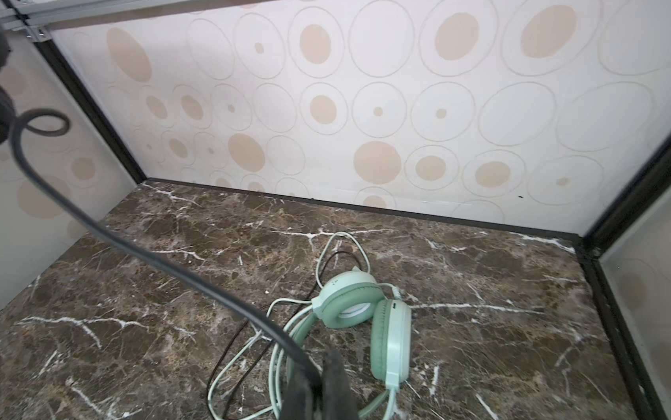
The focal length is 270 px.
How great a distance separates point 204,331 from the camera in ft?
1.506

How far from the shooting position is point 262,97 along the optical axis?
0.559 metres

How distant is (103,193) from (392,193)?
2.762ft

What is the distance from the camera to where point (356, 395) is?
38.0 centimetres

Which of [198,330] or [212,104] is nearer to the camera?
[198,330]

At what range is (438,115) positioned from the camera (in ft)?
1.603

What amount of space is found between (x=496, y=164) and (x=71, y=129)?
3.358 feet

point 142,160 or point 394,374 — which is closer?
point 394,374

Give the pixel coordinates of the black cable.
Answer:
[167, 265]

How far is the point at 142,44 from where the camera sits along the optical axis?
1.786 feet

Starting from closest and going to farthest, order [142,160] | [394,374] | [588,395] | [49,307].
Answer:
[394,374] < [588,395] < [49,307] < [142,160]

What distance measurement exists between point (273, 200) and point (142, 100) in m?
0.407

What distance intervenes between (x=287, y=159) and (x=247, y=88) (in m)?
0.171

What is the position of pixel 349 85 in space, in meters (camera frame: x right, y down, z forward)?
(0.024, -0.214, 0.497)

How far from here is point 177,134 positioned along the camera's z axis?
0.696m

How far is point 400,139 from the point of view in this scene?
0.539 metres

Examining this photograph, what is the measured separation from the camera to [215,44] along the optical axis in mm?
507

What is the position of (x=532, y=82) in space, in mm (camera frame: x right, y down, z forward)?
(293, -178, 420)
